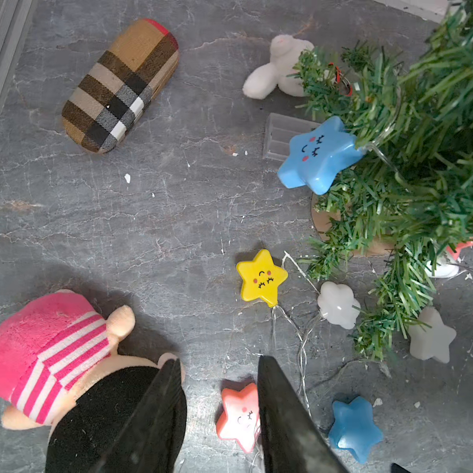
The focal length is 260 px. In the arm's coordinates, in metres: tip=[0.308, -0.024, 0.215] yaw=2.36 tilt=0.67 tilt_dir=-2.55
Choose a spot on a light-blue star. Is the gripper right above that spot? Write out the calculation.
Light-blue star: at (316, 154)
Going straight down, the gripper lands at: (192, 311)
Offset right in the picture ≈ 0.077 m
Offset up in the picture ≈ 0.110 m
Picture right, in the arm's axes = (cos(yaw), sin(yaw)) = (cos(2.36), sin(2.36)) = (-0.710, 0.704)
Picture up, in the arm's axes = (-sin(yaw), cos(yaw)) = (-0.704, -0.710)
Move = offset right · picture right + offset up · picture up = 0.077 · (-0.710, 0.704) + 0.110 · (-0.704, -0.710) = (-0.132, -0.024) m
New position = tip + move = (0.308, -0.024) + (-0.132, -0.024) = (0.176, -0.048) m
Distance to move = √((-0.132)² + (-0.024)²) = 0.134 m
Lined up (within 0.02 m)? 0.134 ≥ 0.02, so no
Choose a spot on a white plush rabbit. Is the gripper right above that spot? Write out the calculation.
White plush rabbit: at (276, 67)
Going straight down, the gripper lands at: (192, 311)
Offset right in the picture ≈ 0.096 m
Offset up in the picture ≈ 0.267 m
Picture right, in the arm's axes = (cos(yaw), sin(yaw)) = (cos(2.36), sin(2.36)) = (-0.710, 0.704)
Picture up, in the arm's axes = (-sin(yaw), cos(yaw)) = (-0.704, -0.710)
Move = offset right · picture right + offset up · picture up = 0.096 · (-0.710, 0.704) + 0.267 · (-0.704, -0.710) = (-0.256, -0.122) m
New position = tip + move = (0.308, -0.024) + (-0.256, -0.122) = (0.052, -0.146) m
Distance to move = √((-0.256)² + (-0.122)²) = 0.284 m
Lined up (within 0.02 m)? 0.284 ≥ 0.02, so no
